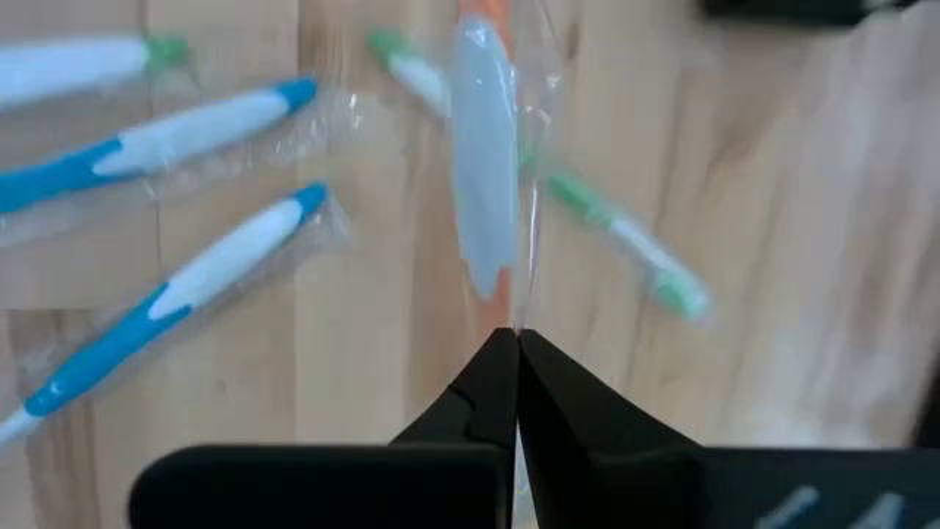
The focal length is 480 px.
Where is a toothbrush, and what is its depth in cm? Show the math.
Position in the image: (157, 144)
Edges: (149, 122), (164, 166)
Apparent span = √((164 − 149)² + (166 − 122)²) = 46 px
Real span ≈ 1.4 cm
Distance from the camera = focal length × real span ÷ apparent span = 480 × 1.4 ÷ 46 = 14.6 cm
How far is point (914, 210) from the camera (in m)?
0.273
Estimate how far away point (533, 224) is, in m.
0.202
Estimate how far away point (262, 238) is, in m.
0.164
